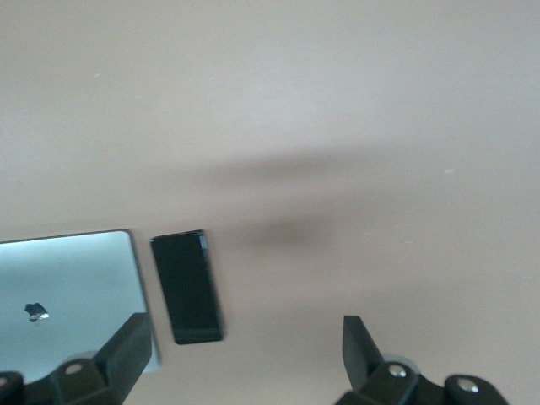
The true width of the slim black phone is 7.1 centimeters.
